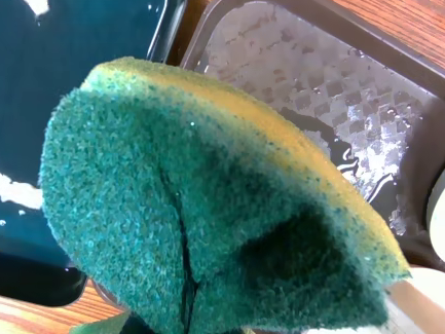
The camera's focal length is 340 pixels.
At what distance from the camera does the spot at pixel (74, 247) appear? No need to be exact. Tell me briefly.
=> That's 0.07 m.
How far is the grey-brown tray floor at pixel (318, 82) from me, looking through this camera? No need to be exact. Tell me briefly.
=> Approximately 0.26 m.
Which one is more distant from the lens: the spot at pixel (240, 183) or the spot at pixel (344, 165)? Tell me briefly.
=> The spot at pixel (344, 165), I'd say.
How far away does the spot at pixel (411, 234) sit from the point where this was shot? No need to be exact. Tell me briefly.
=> About 0.33 m from the camera.
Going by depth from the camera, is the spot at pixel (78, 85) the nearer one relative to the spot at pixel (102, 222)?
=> No
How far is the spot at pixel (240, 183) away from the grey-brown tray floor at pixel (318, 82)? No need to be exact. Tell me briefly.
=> About 0.22 m, straight-line.
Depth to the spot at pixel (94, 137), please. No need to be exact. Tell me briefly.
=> Close to 0.06 m.
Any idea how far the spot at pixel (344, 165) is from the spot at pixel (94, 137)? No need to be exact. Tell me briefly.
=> It comes to 0.26 m.
